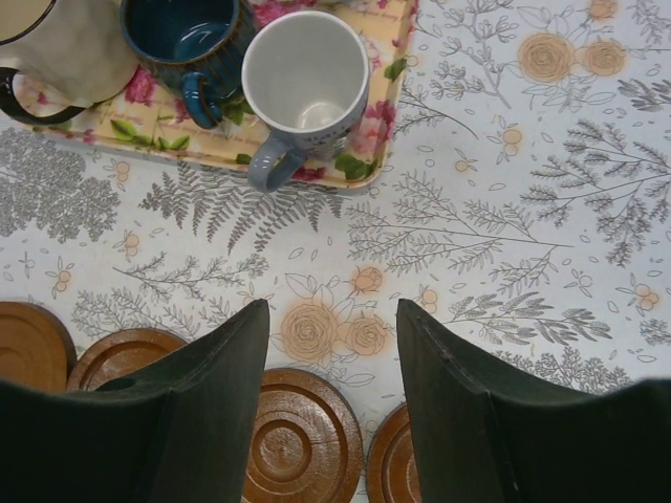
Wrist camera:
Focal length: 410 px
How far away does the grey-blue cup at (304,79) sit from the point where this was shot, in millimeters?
It's 262 millimeters away.
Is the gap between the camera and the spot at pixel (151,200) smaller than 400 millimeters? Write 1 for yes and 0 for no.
1
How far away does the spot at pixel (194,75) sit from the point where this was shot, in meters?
0.257 meters or so.
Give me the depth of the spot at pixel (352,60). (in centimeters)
It's about 22.8 centimeters away.
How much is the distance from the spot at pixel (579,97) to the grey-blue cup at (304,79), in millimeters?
My estimate is 198 millimeters.
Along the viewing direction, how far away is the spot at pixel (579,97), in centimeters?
It's roughly 29.4 centimeters from the lens.
